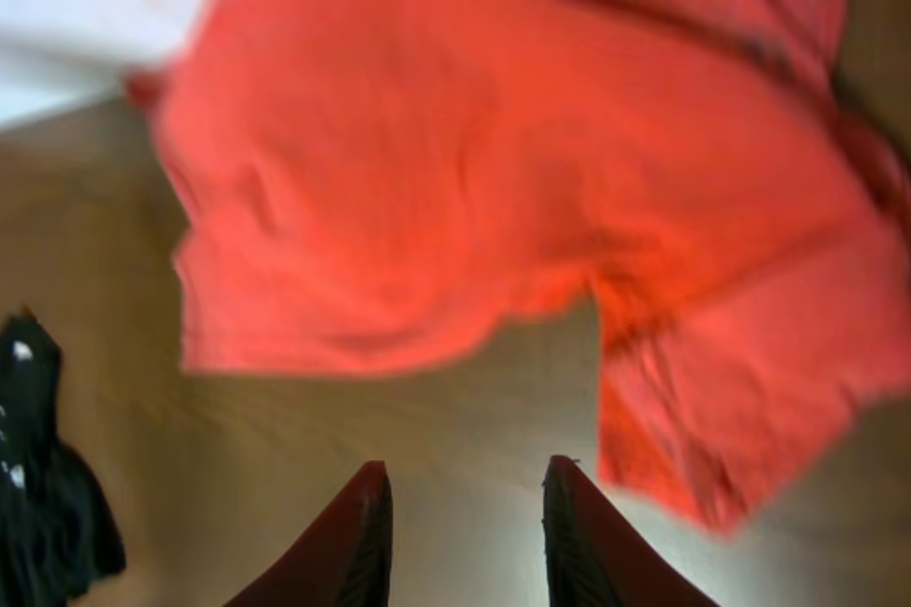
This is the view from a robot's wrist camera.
1. fingertips—the coral-red garment at x=452, y=162 distance in centimetres?
31.2
